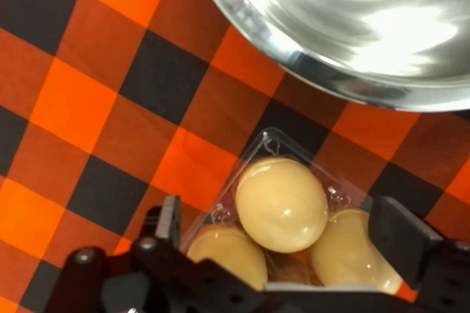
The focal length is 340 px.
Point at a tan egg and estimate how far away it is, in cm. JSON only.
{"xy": [280, 194], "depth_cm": 16.0}
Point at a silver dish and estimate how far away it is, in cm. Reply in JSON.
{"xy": [397, 54], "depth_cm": 17.4}
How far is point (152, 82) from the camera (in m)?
0.202
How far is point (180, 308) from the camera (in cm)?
9.5
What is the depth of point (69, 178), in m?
0.216
